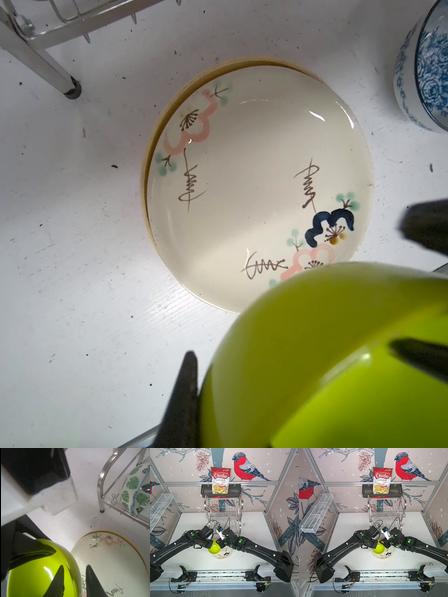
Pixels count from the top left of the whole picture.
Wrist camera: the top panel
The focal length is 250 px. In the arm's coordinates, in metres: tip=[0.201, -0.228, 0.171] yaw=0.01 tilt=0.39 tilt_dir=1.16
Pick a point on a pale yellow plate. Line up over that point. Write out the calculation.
Pale yellow plate: at (147, 162)
Spot straight below the gripper: (181, 263)
Offset right in the picture: about -0.025 m
Offset up in the picture: about 0.080 m
Picture right, in the arm's axes = (cos(yaw), sin(yaw)) = (cos(0.01), sin(0.01)) = (1.000, 0.010)
Picture up, in the arm's axes = (-sin(yaw), cos(yaw)) = (-0.010, 1.000)
Move = offset right * picture right + offset up * picture up = -0.025 * (1.000, 0.010) + 0.080 * (-0.010, 1.000) = (-0.026, 0.080) m
Goal = tip + move = (0.201, -0.228) + (-0.026, 0.080) = (0.175, -0.148) m
Length of the move = sqrt((-0.026)^2 + 0.080^2) = 0.084 m
Lined up before moving (within 0.02 m)? 0.084 >= 0.02, so no
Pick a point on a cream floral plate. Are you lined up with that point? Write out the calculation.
Cream floral plate: at (258, 175)
Spot straight below the gripper: (181, 263)
Offset right in the picture: about 0.071 m
Offset up in the picture: about 0.071 m
Picture right, in the arm's axes = (cos(yaw), sin(yaw)) = (cos(0.01), sin(0.01)) = (1.000, 0.010)
Picture up, in the arm's axes = (-sin(yaw), cos(yaw)) = (-0.010, 1.000)
Move = offset right * picture right + offset up * picture up = 0.071 * (1.000, 0.010) + 0.071 * (-0.010, 1.000) = (0.070, 0.072) m
Goal = tip + move = (0.201, -0.228) + (0.070, 0.072) = (0.271, -0.156) m
Length of the move = sqrt(0.070^2 + 0.072^2) = 0.100 m
Lined up (within 0.02 m)? 0.100 >= 0.02, so no
